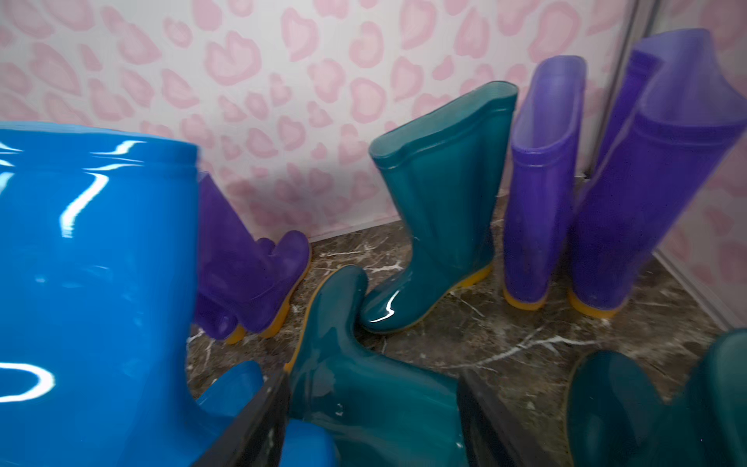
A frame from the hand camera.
How far is the purple boot seen at [250, 274] beyond where the jaws currently end, along the gripper axis?
=> 0.318 m
right shift needed to reach the purple boot seen at [250, 274]? Reply YES or NO.
=> NO
Is the paper-stuffed teal boot seen at [439, 158] positioned to the left or right of the gripper in this frame?
=> right
If we only count the gripper's forward direction, how far is the paper-stuffed teal boot seen at [439, 158] from the fingertips?
=> 0.210 m
In the image seen by the wrist camera, must the arm shift upward or downward to aim at the paper-stuffed teal boot seen at [439, 158]?
=> up
